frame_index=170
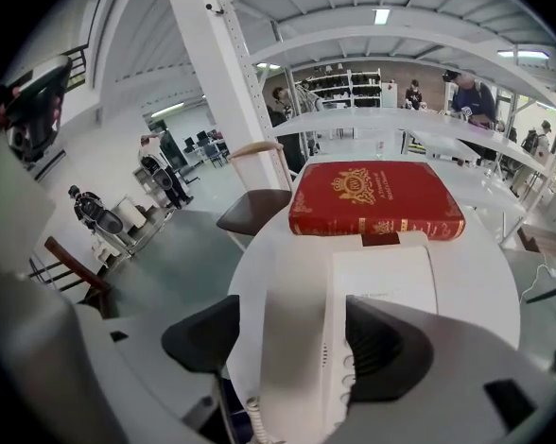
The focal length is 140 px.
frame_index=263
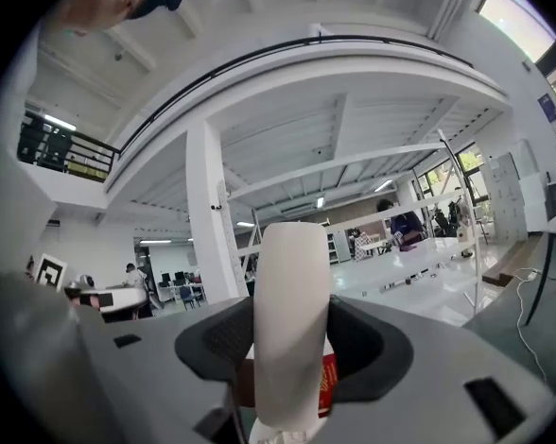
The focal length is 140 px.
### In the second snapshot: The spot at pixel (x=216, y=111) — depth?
Estimated at 1.07 m.

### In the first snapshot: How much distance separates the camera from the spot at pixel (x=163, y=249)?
About 1.70 m.

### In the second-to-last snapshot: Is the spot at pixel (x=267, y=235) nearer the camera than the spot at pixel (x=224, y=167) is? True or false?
true

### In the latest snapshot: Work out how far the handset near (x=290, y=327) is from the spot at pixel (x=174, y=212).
4.21 m

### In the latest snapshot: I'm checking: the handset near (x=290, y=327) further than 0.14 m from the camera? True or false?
false

